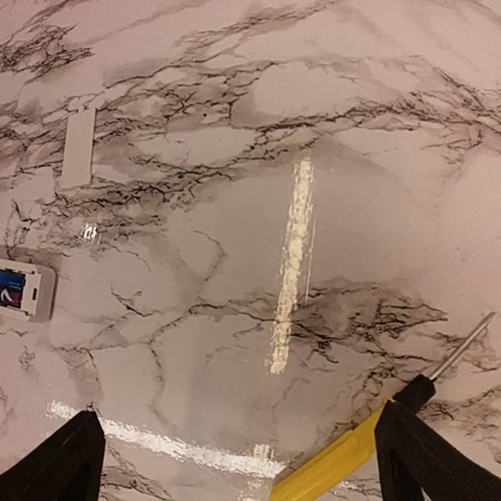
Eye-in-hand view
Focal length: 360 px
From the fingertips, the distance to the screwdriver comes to 3 inches.
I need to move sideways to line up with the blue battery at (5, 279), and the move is 6 inches to the left.
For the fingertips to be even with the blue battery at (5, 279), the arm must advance 4 inches.
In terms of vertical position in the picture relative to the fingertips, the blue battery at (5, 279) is further up.
